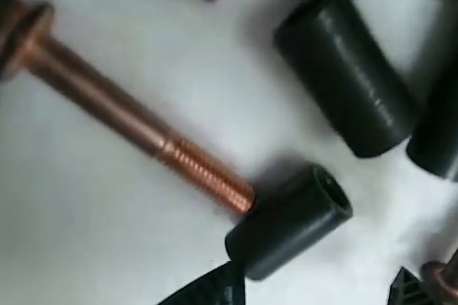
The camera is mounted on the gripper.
End to end, the black sleeve spans about 0.04 m.
To grasp the black sleeve, the gripper must open about 0.02 m.
The range from the camera to the white table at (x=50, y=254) is 0.14 m.
The photo places the black sleeve at a depth of 0.11 m.
